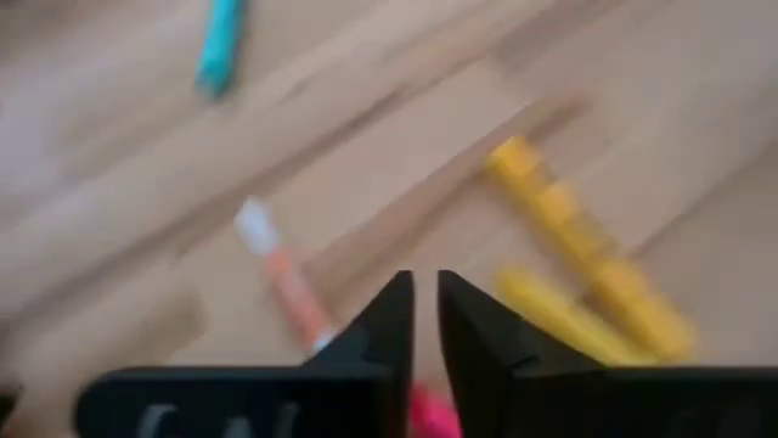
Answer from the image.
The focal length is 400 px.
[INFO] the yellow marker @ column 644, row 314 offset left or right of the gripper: right 9.9 cm
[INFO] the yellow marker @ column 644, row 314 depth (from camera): 16.8 cm
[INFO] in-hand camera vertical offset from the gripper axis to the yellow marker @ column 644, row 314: down 3.9 cm
